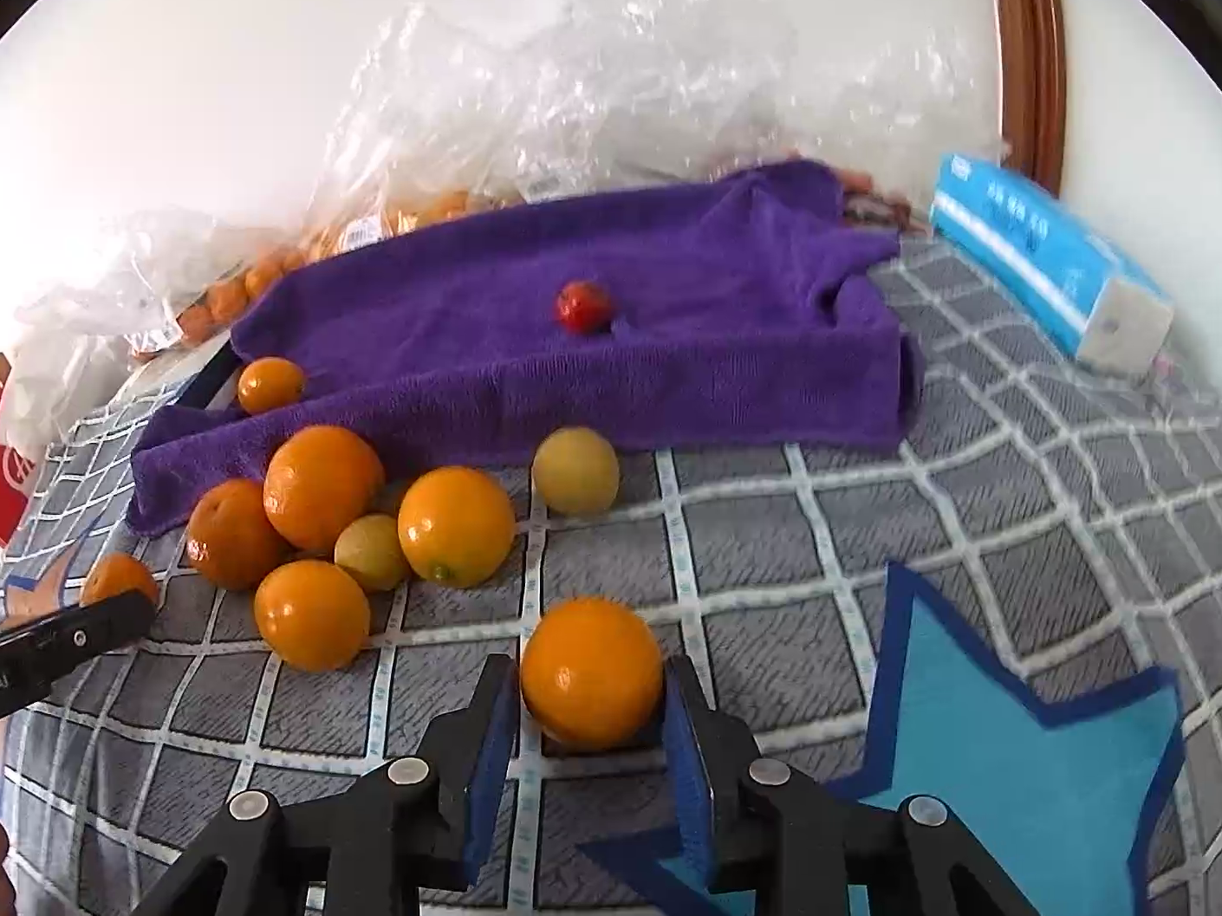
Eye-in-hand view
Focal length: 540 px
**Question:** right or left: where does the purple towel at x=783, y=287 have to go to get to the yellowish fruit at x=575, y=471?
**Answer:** Left.

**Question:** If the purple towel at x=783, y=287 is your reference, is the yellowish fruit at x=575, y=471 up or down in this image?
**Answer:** Down.

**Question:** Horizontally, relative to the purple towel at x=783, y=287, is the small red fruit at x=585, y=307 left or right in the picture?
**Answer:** Left.

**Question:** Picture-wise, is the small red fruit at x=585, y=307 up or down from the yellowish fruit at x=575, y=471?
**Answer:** Up.

